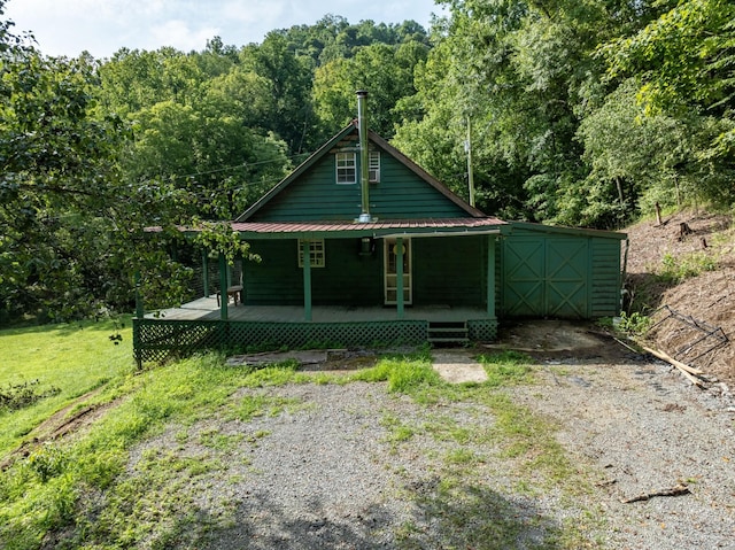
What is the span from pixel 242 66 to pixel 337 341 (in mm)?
47391

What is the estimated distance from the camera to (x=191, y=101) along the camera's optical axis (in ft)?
95.0

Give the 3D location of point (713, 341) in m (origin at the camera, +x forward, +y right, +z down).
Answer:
(7.66, 6.08, 1.17)

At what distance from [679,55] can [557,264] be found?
522 cm

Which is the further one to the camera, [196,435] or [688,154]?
[688,154]

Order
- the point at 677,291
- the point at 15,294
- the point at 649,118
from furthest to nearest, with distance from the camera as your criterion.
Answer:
the point at 649,118 > the point at 677,291 > the point at 15,294

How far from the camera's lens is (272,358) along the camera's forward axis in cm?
911

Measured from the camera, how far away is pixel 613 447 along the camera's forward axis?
5.16 m

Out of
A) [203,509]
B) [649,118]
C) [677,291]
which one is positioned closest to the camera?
[203,509]

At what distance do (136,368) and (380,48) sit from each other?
3927 centimetres

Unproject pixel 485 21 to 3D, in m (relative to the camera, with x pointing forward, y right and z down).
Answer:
(21.94, 5.92, -12.76)

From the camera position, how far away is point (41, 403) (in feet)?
29.5

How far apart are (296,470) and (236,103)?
30.4m

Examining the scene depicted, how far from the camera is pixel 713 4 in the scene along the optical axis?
299 inches

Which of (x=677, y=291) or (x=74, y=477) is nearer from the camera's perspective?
(x=74, y=477)

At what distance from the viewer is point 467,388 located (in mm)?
7137

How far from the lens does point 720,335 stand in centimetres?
760

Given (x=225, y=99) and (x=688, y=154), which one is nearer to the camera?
(x=688, y=154)

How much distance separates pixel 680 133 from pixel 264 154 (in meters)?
22.6

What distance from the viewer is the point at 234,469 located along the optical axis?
196 inches

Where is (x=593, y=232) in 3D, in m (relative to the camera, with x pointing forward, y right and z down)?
(11.30, 5.85, -1.10)

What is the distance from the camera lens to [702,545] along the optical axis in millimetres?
3541

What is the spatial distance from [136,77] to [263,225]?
97.5ft
